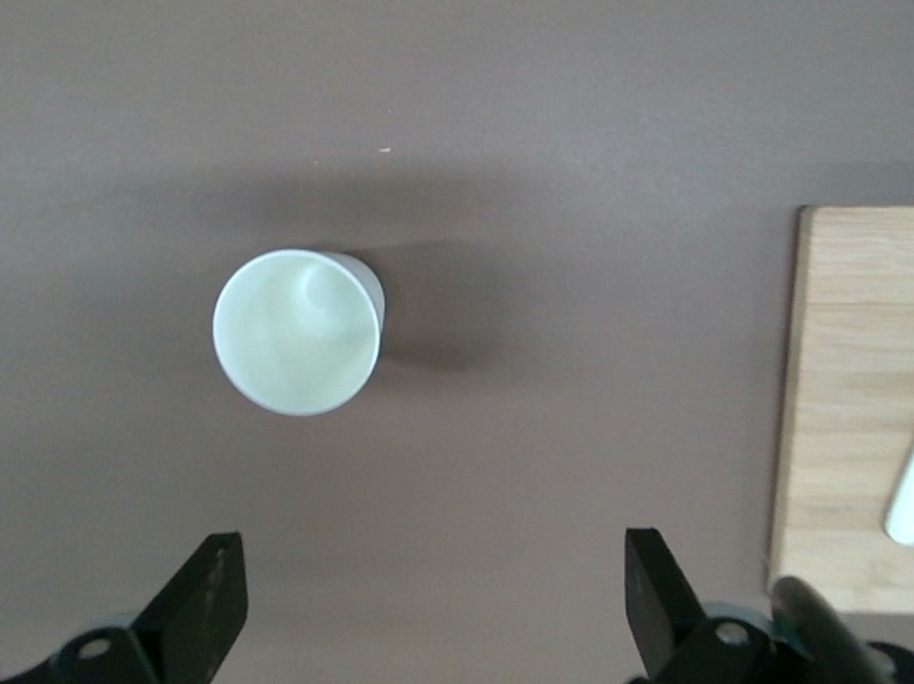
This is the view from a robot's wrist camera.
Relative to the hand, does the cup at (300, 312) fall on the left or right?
left
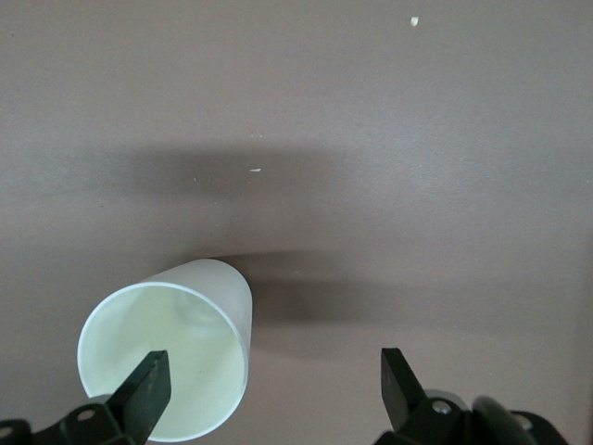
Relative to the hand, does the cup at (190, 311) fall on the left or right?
left
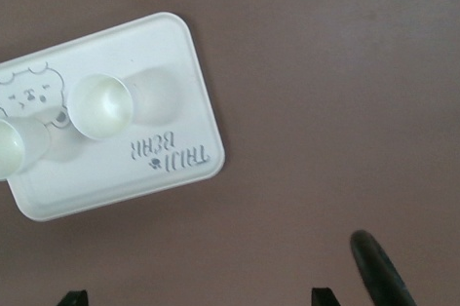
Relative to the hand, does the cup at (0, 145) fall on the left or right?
left
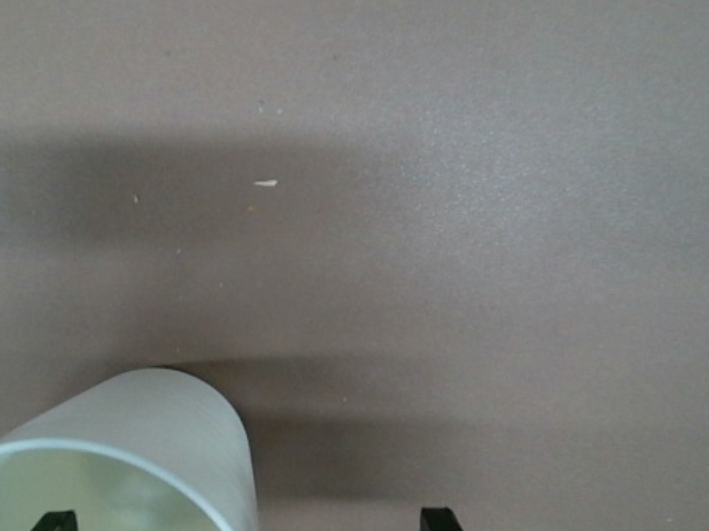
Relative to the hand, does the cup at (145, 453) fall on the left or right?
left
